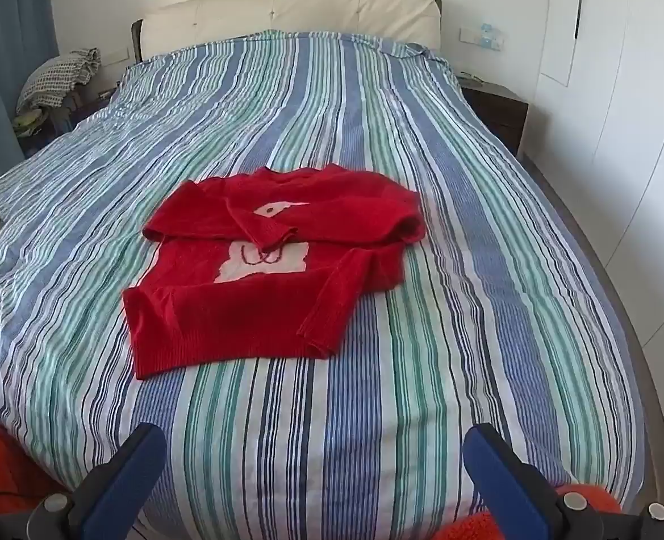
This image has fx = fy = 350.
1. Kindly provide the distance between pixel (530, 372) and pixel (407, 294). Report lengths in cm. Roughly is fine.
17 cm.
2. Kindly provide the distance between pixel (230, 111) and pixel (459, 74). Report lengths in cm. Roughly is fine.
133 cm.
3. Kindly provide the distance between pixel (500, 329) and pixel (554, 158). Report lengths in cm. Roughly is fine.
170 cm.
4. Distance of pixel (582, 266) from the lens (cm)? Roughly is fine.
45 cm.
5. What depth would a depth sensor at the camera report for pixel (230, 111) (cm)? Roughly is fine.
105 cm.
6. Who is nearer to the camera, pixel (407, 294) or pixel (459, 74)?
Pixel (407, 294).
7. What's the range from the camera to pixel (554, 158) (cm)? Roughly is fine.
154 cm.
